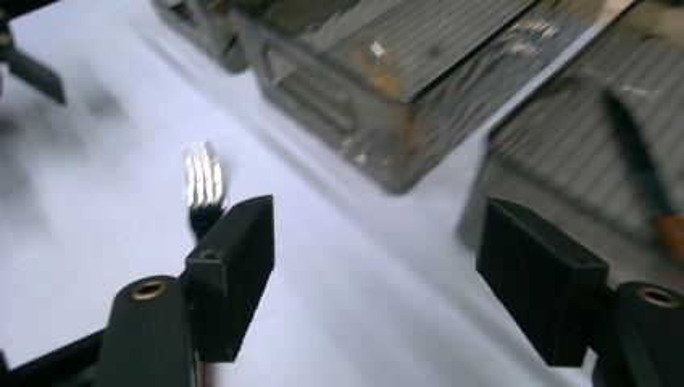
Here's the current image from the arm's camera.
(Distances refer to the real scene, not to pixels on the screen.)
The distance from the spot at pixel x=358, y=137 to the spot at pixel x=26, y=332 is 21.4 cm.
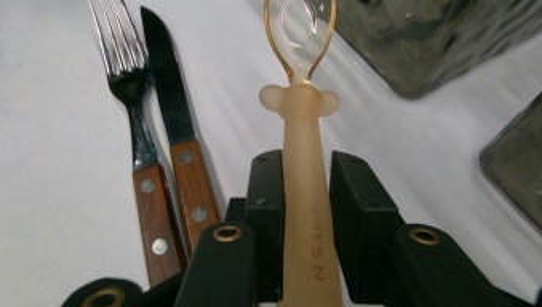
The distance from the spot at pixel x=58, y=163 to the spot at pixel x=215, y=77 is 8.5 cm.
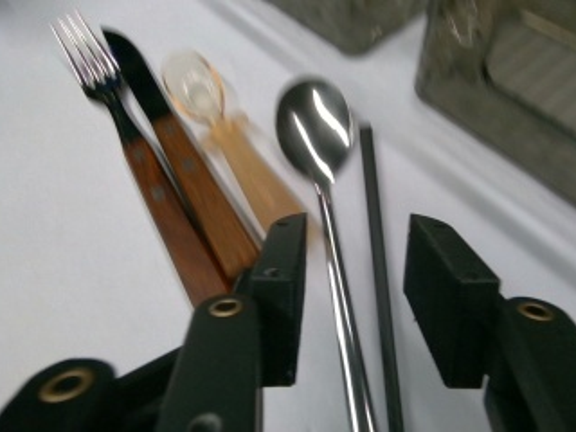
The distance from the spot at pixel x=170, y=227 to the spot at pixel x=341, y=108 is 9.4 cm.
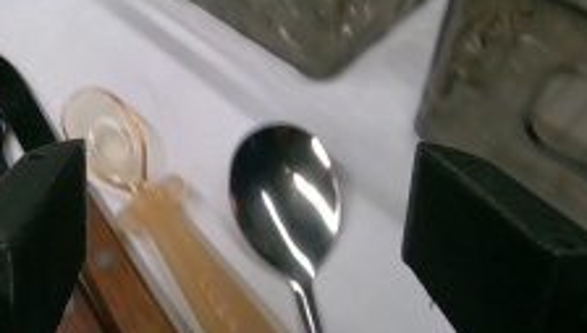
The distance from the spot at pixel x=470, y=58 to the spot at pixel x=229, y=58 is 10.4 cm.
